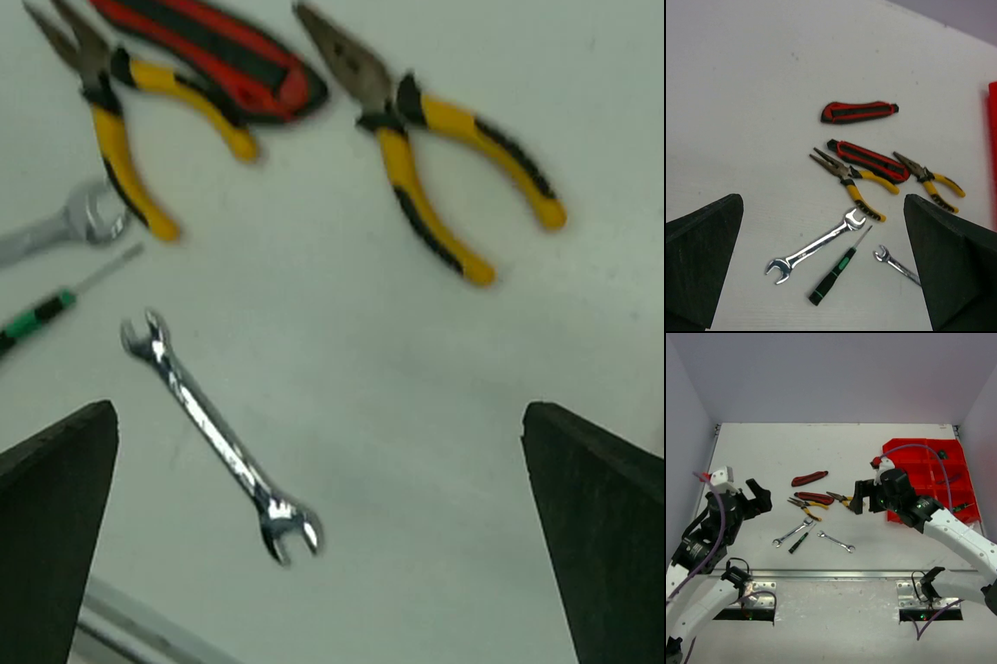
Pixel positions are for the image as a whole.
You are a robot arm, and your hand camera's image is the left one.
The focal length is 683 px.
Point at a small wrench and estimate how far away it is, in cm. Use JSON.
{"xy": [221, 448], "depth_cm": 33.5}
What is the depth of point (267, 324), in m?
0.33
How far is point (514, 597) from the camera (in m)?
0.30
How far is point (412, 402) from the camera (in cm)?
31.0
